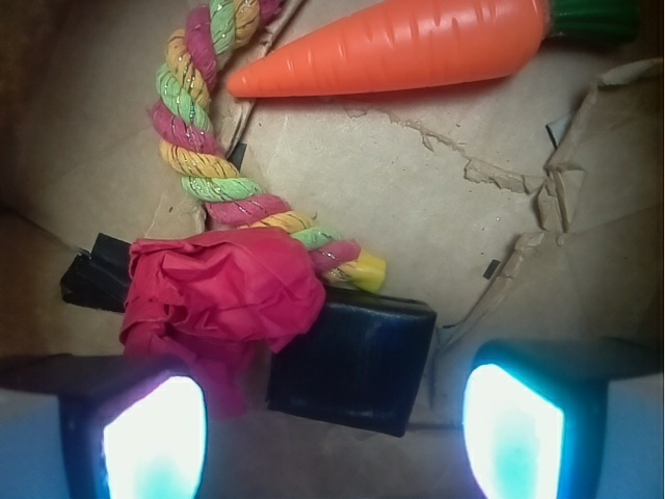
Query: What's the depth of the red paper ball in this frame in m? Leave out the unit. Write 'can't see it' for anything that's not in the picture.
Result: 0.090
Query: How much distance separates the camera from pixel (603, 139) in m? Leave out the unit.
Result: 0.104
Query: Not the pixel distance, the real one: how far is the toy carrot seen at (404, 47) from pixel (259, 457) in m? Leave out the unit. Write 'can't see it' for anything that's not in the picture.
Result: 0.151
